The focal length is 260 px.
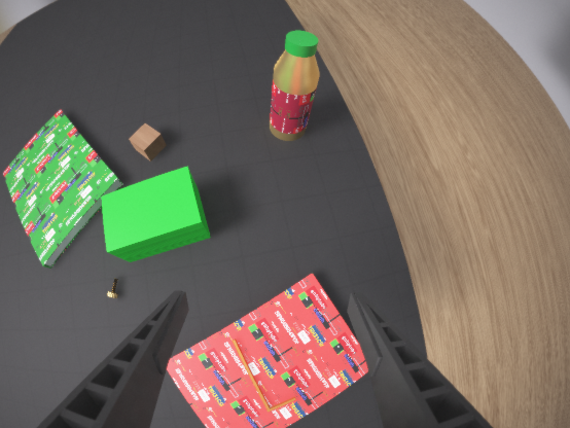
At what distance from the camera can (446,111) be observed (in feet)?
4.87

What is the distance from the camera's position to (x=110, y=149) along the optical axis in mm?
300

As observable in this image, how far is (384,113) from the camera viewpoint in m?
1.38

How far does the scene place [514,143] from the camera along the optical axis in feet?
5.01

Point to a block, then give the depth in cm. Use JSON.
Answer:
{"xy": [153, 216], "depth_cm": 22.2}

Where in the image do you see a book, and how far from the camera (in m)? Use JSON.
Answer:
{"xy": [280, 362], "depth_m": 0.223}

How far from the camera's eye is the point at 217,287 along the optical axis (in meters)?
0.26

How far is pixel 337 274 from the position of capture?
275 mm

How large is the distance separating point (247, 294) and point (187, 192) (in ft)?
0.39

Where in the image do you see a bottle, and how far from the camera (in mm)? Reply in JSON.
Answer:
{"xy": [294, 86], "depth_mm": 241}

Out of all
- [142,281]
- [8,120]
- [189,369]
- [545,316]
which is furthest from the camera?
[545,316]

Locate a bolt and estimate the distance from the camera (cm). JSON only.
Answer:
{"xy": [113, 290], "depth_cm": 23.4}

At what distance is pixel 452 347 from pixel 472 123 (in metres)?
1.48

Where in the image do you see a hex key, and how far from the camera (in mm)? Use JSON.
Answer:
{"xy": [255, 383], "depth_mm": 210}

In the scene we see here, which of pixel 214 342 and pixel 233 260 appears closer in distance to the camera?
pixel 214 342

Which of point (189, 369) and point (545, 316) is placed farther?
point (545, 316)

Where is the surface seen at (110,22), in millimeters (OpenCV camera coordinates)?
(-414, -480, 426)

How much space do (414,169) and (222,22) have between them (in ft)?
3.83

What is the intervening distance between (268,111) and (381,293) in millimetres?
271

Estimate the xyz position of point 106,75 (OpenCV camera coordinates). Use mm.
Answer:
(-314, -254, 353)

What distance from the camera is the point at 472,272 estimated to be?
110.3 centimetres

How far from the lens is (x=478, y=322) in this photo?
1.01 m
